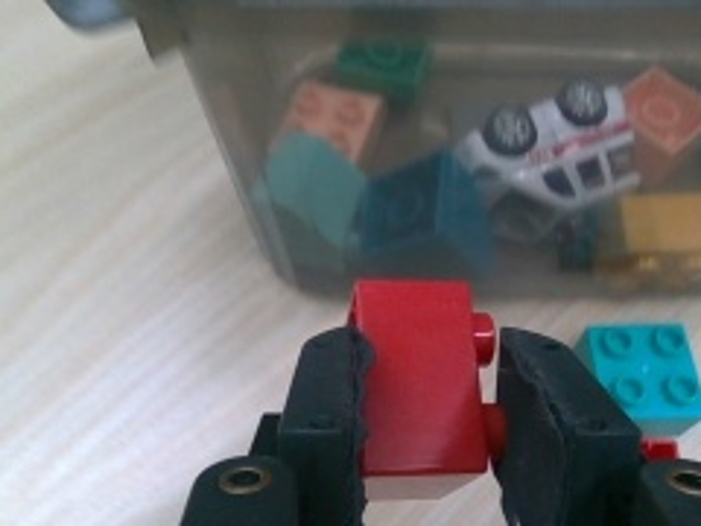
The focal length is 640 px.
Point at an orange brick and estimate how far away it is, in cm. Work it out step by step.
Position in the image: (337, 112)
Endpoints: (293, 105), (379, 133)
Apparent size = sqrt((379 - 293)^2 + (133 - 105)^2) = 90 px
Real size: about 2.0 cm
Depth = focal length * real size / apparent size = 640 * 2.0 / 90 = 14.2 cm
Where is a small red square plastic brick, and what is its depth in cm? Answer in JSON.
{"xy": [430, 425], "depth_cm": 10.2}
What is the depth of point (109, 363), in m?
0.214
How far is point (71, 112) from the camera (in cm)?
26.5
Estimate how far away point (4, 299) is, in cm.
22.4
